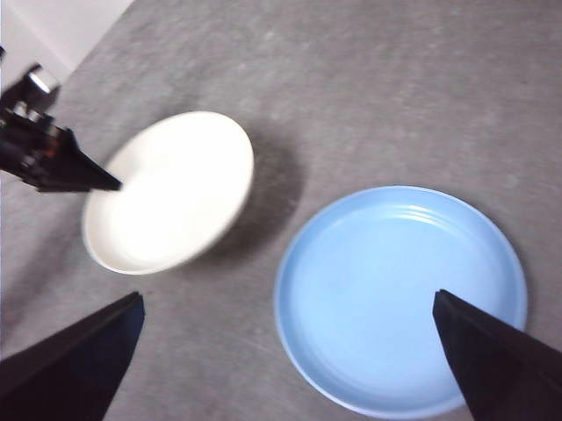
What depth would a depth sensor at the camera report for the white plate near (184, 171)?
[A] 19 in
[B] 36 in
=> [A]
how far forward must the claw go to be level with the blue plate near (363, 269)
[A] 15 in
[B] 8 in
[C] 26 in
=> [B]
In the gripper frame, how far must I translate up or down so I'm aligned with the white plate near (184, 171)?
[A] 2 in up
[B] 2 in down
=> [B]
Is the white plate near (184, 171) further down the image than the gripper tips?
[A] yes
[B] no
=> [B]
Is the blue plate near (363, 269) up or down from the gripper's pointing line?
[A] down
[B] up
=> [A]
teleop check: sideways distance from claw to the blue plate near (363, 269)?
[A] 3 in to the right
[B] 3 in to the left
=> [A]
